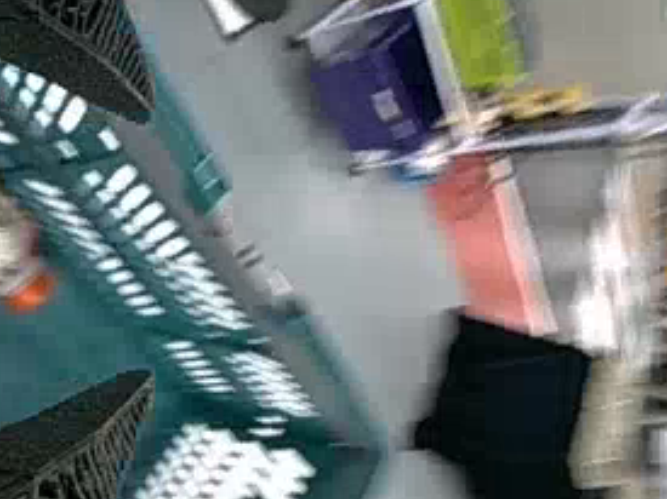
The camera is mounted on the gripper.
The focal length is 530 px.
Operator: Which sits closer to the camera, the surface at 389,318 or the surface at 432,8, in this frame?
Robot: Closer: the surface at 432,8
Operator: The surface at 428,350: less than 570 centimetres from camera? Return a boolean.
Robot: true
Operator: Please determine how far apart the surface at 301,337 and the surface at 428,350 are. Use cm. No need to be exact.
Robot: roughly 235 centimetres
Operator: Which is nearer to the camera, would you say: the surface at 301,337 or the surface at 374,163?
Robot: The surface at 301,337 sits closer.
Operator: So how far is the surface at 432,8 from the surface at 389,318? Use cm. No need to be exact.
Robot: They're about 129 centimetres apart.
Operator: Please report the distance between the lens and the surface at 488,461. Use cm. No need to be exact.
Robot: Roughly 214 centimetres from the viewpoint.
